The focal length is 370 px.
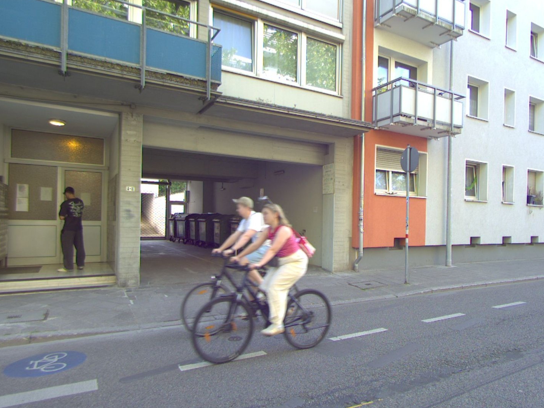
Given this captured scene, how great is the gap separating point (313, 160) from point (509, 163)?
8341mm

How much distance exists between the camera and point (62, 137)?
9.41 m

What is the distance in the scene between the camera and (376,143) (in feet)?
34.6

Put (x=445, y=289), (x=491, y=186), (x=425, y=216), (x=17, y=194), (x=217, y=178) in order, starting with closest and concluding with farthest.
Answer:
1. (x=445, y=289)
2. (x=17, y=194)
3. (x=425, y=216)
4. (x=491, y=186)
5. (x=217, y=178)

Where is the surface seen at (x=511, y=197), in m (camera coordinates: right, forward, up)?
(9.03, 13.65, 0.25)

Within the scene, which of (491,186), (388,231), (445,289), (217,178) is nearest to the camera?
(445,289)

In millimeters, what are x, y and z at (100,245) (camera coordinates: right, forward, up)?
(-4318, 9669, -1014)

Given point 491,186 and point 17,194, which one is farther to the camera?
point 491,186

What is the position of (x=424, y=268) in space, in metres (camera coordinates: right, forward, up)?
(4.40, 10.53, -1.78)

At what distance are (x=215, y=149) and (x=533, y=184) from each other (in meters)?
13.3

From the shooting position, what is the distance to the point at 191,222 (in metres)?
17.5

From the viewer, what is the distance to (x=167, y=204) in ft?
70.8

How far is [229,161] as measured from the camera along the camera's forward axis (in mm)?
14175

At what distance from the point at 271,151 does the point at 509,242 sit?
1038 cm

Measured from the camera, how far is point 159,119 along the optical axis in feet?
27.8

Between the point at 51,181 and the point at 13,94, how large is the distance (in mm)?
2832

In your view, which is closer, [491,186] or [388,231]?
[388,231]

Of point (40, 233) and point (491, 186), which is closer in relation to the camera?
point (40, 233)

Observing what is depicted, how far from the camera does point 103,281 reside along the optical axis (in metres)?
7.66

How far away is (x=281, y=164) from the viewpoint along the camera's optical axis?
42.1 feet

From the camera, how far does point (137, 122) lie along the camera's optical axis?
326 inches

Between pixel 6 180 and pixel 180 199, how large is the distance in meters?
13.0

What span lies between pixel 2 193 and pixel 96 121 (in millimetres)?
2736
